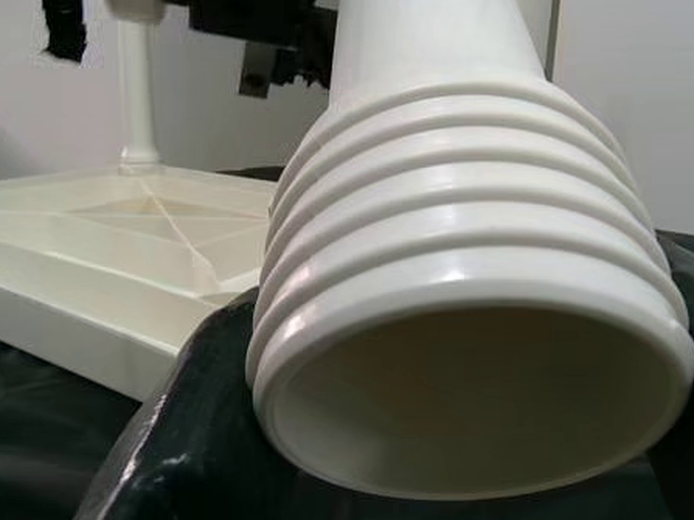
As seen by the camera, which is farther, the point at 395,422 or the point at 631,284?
the point at 395,422

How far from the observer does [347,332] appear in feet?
0.181

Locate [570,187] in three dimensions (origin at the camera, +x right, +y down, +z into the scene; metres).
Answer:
(0.021, -0.007, 0.058)

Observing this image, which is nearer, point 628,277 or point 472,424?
point 628,277

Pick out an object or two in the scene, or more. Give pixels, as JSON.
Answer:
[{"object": "thin white post", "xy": [137, 89]}]

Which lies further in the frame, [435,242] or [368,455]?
[368,455]

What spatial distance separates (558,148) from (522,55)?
1.20 inches

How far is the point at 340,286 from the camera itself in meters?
0.057

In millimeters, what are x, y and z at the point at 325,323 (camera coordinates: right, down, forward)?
(-2, 5, 56)

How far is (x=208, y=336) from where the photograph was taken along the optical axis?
2.94 inches

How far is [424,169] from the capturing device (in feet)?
0.195

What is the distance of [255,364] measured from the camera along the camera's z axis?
0.066 metres

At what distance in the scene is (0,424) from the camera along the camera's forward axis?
285mm

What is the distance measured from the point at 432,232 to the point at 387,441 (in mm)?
34

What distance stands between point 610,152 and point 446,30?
3.1 centimetres

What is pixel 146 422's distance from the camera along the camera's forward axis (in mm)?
65

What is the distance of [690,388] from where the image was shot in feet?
0.198
